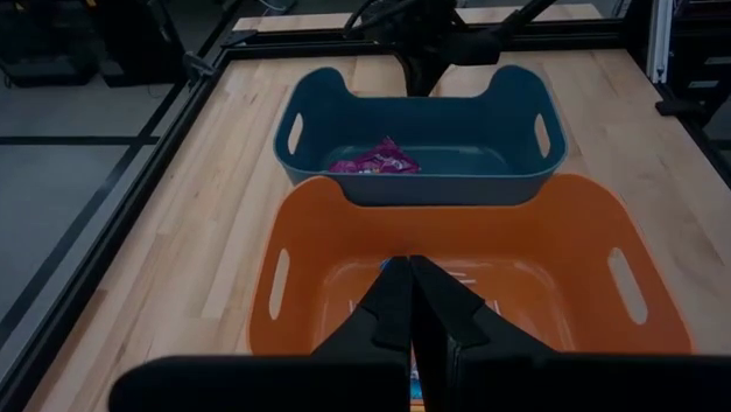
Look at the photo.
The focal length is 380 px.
how far away is point [382, 172] from the camera in this shot
Answer in centimetres.
45.7
Which one is closer up, point [39, 65] or point [654, 152]?
point [654, 152]
Which has the larger depth value, point [136, 270] or point [648, 139]?
point [648, 139]
Find the depth of point [220, 252]. Answer in centimetres.
43.5
Check: point [177, 272] nearer than 90 cm to camera? True or false?
true
